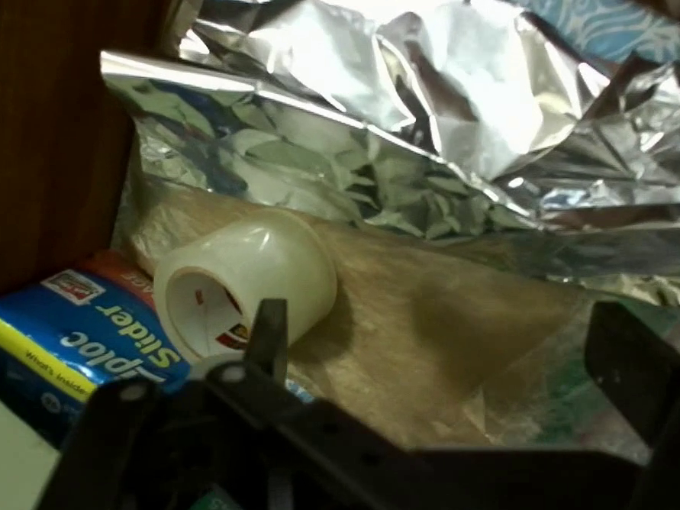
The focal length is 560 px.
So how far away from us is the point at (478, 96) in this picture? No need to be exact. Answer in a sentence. The point at (478, 96) has a depth from the camera of 18 cm.
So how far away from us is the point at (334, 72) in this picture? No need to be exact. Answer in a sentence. The point at (334, 72) has a depth from the camera of 20 cm.
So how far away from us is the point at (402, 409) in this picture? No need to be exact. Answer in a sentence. The point at (402, 409) has a depth from the camera of 24 cm.
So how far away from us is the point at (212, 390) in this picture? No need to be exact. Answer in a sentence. The point at (212, 390) has a depth from the camera of 11 cm.
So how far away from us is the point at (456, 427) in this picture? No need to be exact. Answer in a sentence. The point at (456, 427) has a depth from the camera of 23 cm.
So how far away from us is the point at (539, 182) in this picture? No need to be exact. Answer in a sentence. The point at (539, 182) has a depth from the camera of 17 cm.
